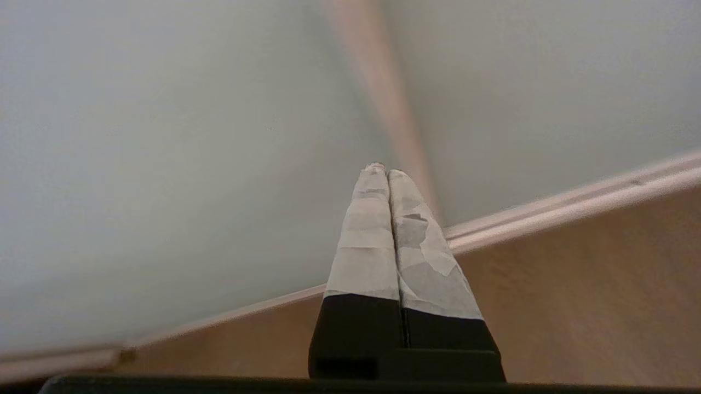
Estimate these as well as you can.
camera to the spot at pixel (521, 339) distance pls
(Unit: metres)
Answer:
About 0.763 m from the camera.
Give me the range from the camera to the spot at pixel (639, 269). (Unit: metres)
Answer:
0.743 m or so.
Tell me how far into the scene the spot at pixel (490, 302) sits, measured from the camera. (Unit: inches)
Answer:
That's 31.5 in.
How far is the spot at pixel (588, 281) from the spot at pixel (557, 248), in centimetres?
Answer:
It comes to 9.2 cm.
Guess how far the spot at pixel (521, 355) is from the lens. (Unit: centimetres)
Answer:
Maybe 75.4 cm.
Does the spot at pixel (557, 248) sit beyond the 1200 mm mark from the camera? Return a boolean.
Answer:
False
